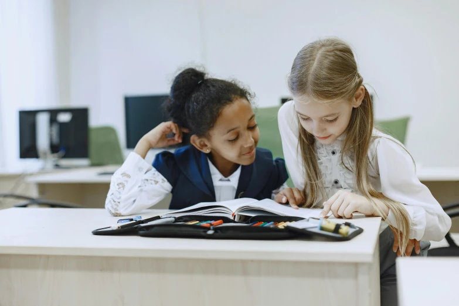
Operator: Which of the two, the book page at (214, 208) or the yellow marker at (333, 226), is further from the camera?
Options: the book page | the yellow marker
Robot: the book page
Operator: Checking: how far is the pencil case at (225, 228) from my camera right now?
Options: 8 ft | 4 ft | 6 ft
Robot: 4 ft
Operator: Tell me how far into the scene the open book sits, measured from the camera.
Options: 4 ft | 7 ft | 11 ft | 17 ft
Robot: 4 ft
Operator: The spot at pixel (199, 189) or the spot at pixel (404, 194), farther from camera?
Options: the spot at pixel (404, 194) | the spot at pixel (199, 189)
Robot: the spot at pixel (199, 189)
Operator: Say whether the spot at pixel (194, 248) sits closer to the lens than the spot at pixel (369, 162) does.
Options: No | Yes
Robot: Yes
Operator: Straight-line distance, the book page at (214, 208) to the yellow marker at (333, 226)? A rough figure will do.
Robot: 1 ft
